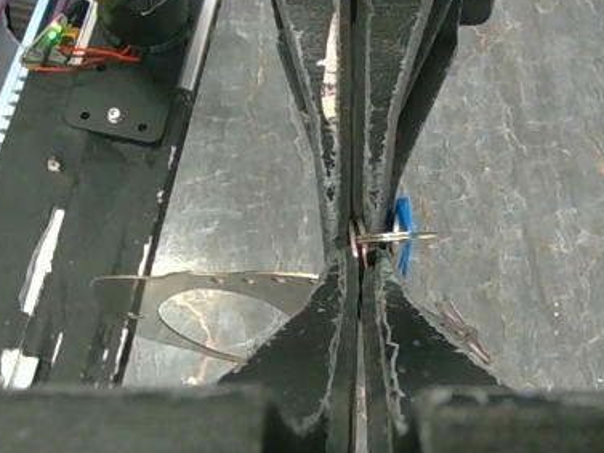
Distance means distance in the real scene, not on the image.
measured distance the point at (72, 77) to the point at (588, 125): 0.40 m
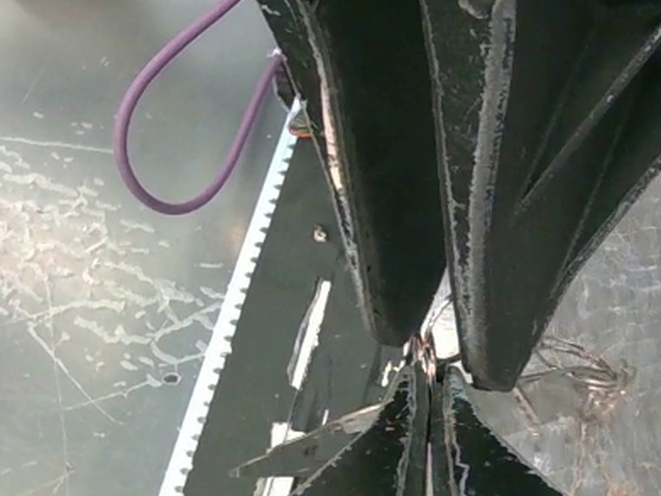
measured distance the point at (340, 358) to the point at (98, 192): 0.22 m
